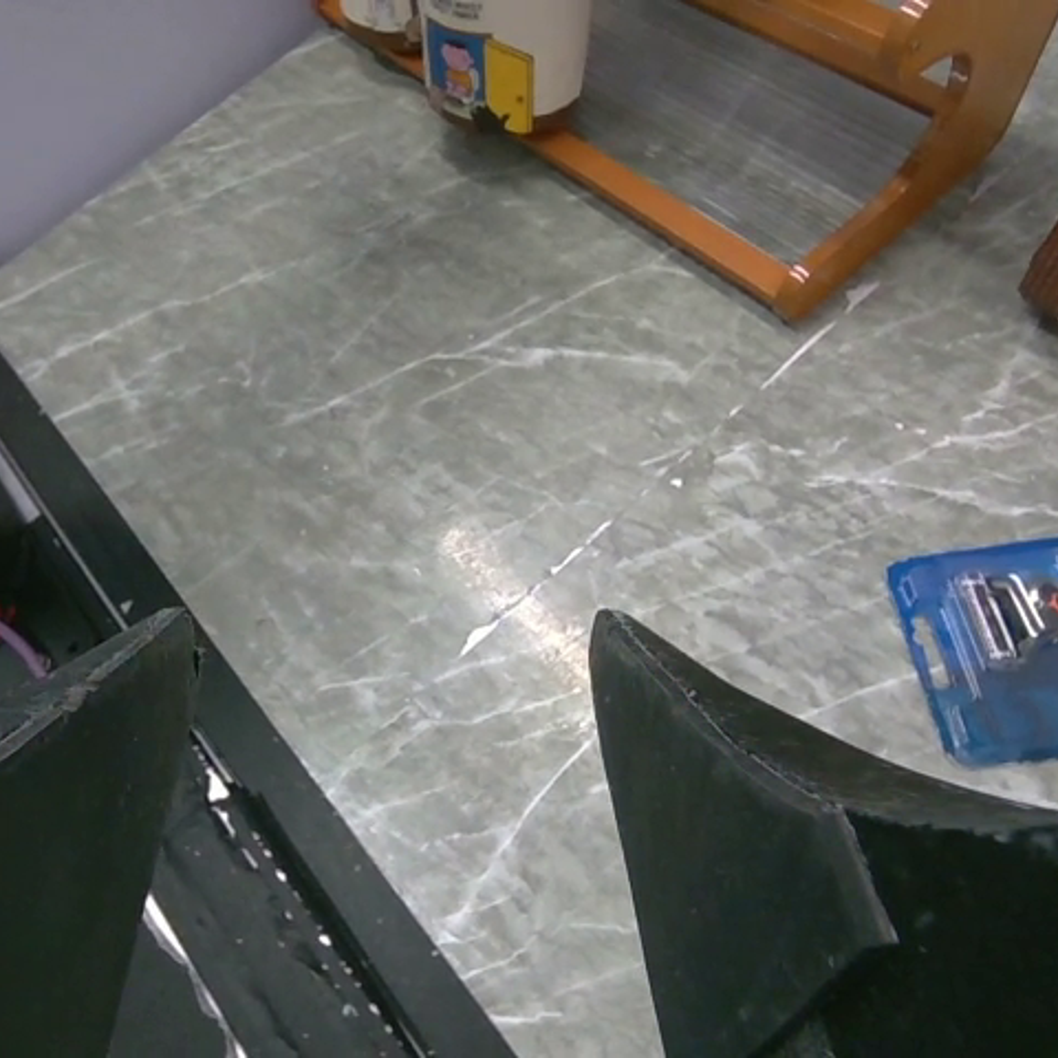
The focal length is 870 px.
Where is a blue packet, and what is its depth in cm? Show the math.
Pixel: (1003, 622)
Edges: (996, 547), (1026, 759)
Span in the image = √((1026 - 996)² + (759 - 547)²) = 214 px
Actual span ≈ 10.2 cm
Depth = focal length × actual span / span in the image = 870 × 10.2 / 214 = 41.5 cm
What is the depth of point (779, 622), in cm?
43.6
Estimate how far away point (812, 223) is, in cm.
53.2
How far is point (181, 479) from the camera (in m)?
0.561
